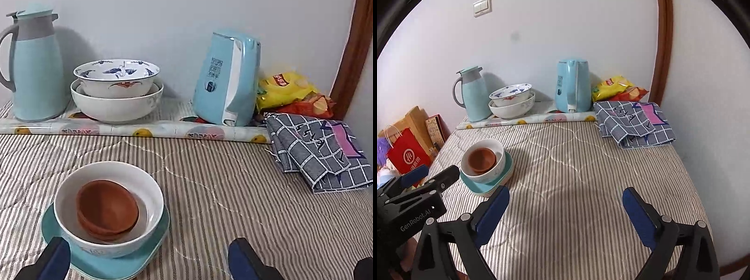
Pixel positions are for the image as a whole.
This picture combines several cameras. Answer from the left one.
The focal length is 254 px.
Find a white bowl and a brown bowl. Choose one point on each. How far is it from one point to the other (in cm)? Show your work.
White bowl: at (149, 201), depth: about 29.8 cm
Brown bowl: at (107, 205), depth: about 29.4 cm
Offset across the image: about 4.9 cm
Depth offset = 29.8 - 29.4 = 0.4 cm
Total distance = sqrt(offset across the image^2 + depth offset^2) = sqrt(4.9^2 + 0.4^2) = 4.9 cm
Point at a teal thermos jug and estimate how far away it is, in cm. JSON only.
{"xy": [34, 62], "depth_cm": 42.8}
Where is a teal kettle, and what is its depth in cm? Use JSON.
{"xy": [229, 79], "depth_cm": 46.3}
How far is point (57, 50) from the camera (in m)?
0.46
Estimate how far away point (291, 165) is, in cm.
44.0
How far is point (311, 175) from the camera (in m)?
0.39
